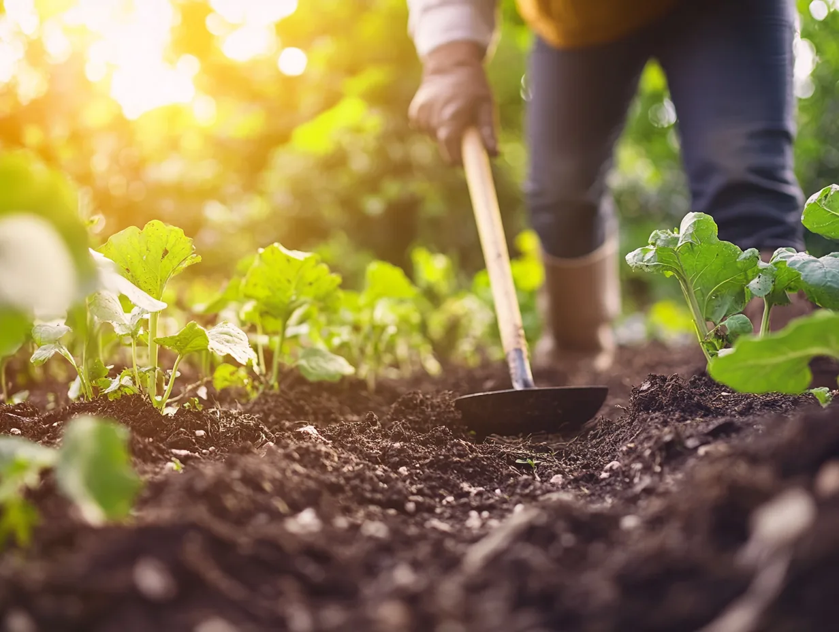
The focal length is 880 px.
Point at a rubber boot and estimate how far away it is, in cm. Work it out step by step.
Pixel: (579, 310)
Opposite edges: (566, 372), (607, 240)
Size in pixels = sqrt((607 - 566)^2 + (372 - 240)^2) = 138 px
Real size ≈ 26.8 cm
Depth = focal length * real size / size in pixels = 880 * 26.8 / 138 = 170.9 cm
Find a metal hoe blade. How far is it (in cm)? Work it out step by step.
Pixel: (532, 410)
Opposite edges: (462, 415), (603, 404)
Size in pixels = sqrt((603 - 462)^2 + (415 - 404)^2) = 141 px
Real size ≈ 15.3 cm
Depth = focal length * real size / size in pixels = 880 * 15.3 / 141 = 95.5 cm
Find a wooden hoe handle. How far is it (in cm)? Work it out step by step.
Pixel: (495, 259)
Opposite edges: (470, 127), (523, 387)
Size in pixels = sqrt((523 - 470)^2 + (387 - 127)^2) = 265 px
Real size ≈ 33.8 cm
Depth = focal length * real size / size in pixels = 880 * 33.8 / 265 = 112.2 cm
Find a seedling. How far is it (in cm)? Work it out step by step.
Pixel: (152, 270)
Opposite edges: (150, 221), (154, 398)
Size in pixels = sqrt((154 - 150)^2 + (398 - 221)^2) = 177 px
Real size ≈ 16.6 cm
Depth = focal length * real size / size in pixels = 880 * 16.6 / 177 = 82.5 cm
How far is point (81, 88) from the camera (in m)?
1.722
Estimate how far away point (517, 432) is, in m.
0.966
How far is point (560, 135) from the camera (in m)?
1.465
